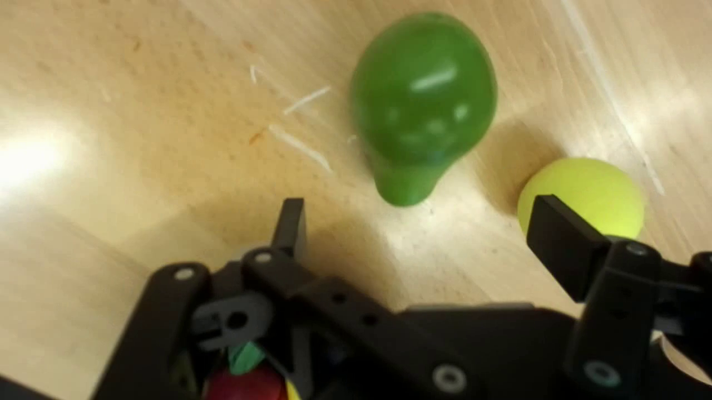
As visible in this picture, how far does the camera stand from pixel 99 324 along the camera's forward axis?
25.3cm

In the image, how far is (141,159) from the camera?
0.701 ft

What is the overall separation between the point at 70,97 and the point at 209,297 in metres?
0.156

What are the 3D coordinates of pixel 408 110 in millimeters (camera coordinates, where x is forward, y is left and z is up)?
(166, -21, 37)

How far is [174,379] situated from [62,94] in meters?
0.182

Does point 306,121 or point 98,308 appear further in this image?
point 98,308

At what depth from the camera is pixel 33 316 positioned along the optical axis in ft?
0.807

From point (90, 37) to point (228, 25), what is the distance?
6.2 centimetres

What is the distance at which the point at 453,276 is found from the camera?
27.3 centimetres

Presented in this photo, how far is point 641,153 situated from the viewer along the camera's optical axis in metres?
0.254

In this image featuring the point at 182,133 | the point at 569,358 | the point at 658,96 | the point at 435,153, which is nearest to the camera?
the point at 569,358

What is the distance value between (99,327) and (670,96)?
1.216 feet

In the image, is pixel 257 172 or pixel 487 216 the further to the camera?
pixel 487 216

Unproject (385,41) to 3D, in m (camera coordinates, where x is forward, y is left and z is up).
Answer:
(0.169, -0.011, 0.067)

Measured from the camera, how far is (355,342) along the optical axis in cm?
7.7

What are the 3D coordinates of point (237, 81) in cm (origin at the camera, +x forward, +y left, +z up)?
(20.4, 6.0, 6.0)

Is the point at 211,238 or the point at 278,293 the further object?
the point at 211,238

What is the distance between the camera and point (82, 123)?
20.3 cm

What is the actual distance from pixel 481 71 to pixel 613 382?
0.133 metres

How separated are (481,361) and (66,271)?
0.249 m

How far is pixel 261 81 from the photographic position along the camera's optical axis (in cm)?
20.6

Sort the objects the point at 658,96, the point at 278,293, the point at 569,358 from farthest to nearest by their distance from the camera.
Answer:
the point at 658,96, the point at 278,293, the point at 569,358

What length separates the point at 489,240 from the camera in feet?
0.867
